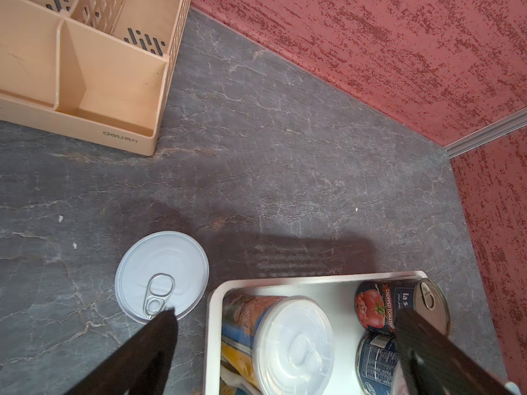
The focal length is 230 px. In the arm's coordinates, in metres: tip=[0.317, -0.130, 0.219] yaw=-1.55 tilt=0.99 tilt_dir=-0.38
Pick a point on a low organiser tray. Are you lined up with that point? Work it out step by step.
Low organiser tray: at (71, 55)
Where the gripper would land if it went straight down: (211, 308)
Error right in the image ≈ -0.156 m
Error up in the image ≈ 0.207 m
Image right, in the arm's axes = (cos(yaw), sin(yaw)) = (cos(-1.55), sin(-1.55)) = (0.021, -1.000)
Image up, in the arm's axes = (-sin(yaw), cos(yaw)) = (1.000, 0.021)
Move = error right × image right + error up × image up = -0.156 × (0.021, -1.000) + 0.207 × (1.000, 0.021) = (0.204, 0.160) m
Target = tip + move = (0.317, -0.130) + (0.204, 0.160) = (0.521, 0.030) m
Length of the move = √(0.204² + 0.160²) = 0.259 m
Lined up (within 0.02 m)? 0.259 ≥ 0.02, so no
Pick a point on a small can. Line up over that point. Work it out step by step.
Small can: at (381, 297)
Where the gripper would land if it went straight down: (211, 308)
Error right in the image ≈ 0.253 m
Error up in the image ≈ 0.007 m
Image right, in the arm's axes = (cos(yaw), sin(yaw)) = (cos(-1.55), sin(-1.55)) = (0.021, -1.000)
Image up, in the arm's axes = (-sin(yaw), cos(yaw)) = (1.000, 0.021)
Move = error right × image right + error up × image up = 0.253 × (0.021, -1.000) + 0.007 × (1.000, 0.021) = (0.012, -0.253) m
Target = tip + move = (0.317, -0.130) + (0.012, -0.253) = (0.329, -0.383) m
Length of the move = √(0.012² + (-0.253)²) = 0.253 m
Lined up before moving (within 0.02 m)? 0.253 ≥ 0.02, so no
